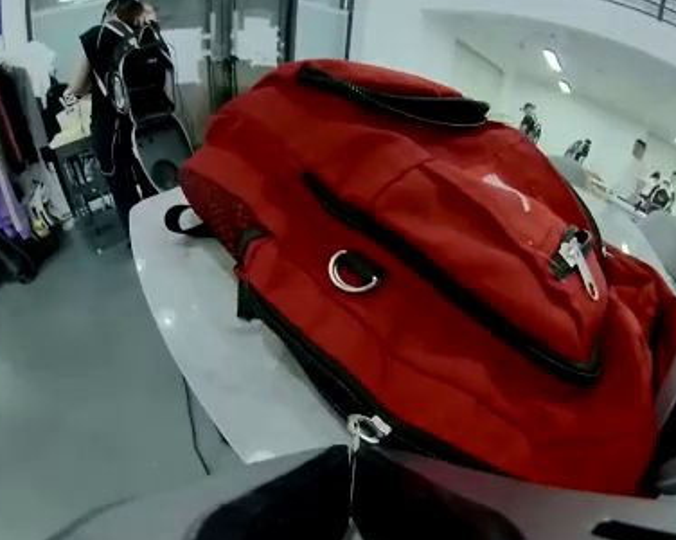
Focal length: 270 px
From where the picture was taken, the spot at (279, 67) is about 6.9 in away.
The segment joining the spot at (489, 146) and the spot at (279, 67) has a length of 7.5 in.
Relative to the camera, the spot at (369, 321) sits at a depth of 5.5 in.
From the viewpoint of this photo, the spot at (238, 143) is 7.6 in away.
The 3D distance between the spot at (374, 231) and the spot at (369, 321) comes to 2.0 in.
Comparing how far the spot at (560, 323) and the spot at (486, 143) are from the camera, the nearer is the spot at (560, 323).
